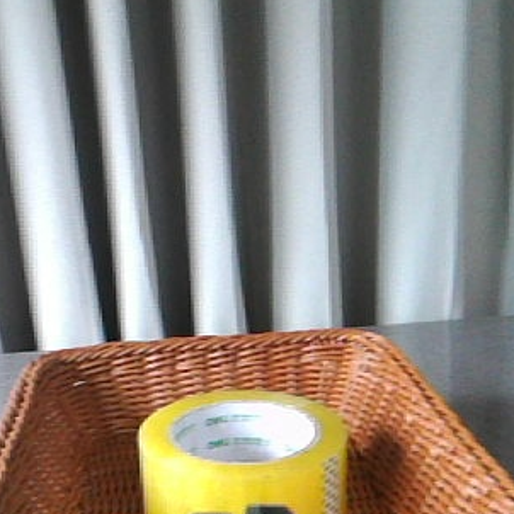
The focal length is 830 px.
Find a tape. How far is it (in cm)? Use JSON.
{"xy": [227, 450], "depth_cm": 48.4}
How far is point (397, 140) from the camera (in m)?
0.767
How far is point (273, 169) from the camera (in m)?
0.764
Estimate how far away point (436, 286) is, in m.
0.809
